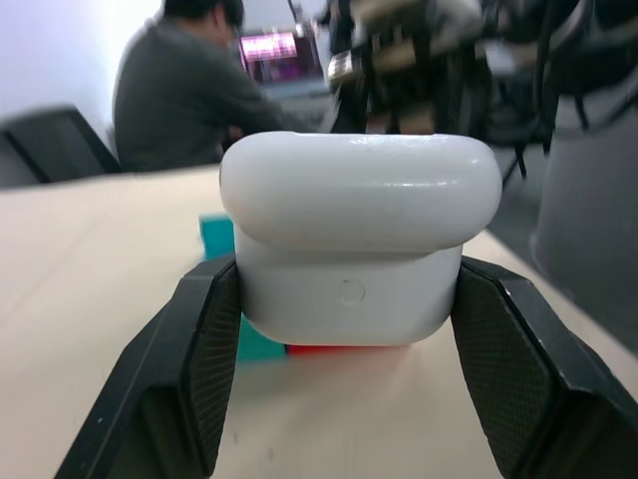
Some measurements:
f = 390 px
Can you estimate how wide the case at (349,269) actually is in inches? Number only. 1.9
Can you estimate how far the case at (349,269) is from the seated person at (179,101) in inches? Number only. 37.0
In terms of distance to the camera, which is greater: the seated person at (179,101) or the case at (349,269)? seated person
